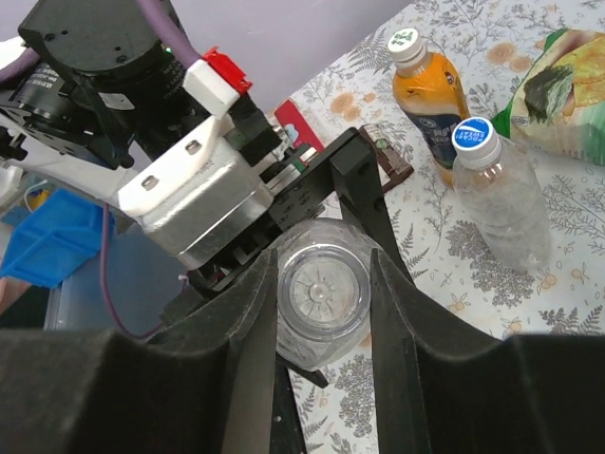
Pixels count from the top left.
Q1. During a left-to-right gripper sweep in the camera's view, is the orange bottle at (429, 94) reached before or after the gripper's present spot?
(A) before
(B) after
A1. B

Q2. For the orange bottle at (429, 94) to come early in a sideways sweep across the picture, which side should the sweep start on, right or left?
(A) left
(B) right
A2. B

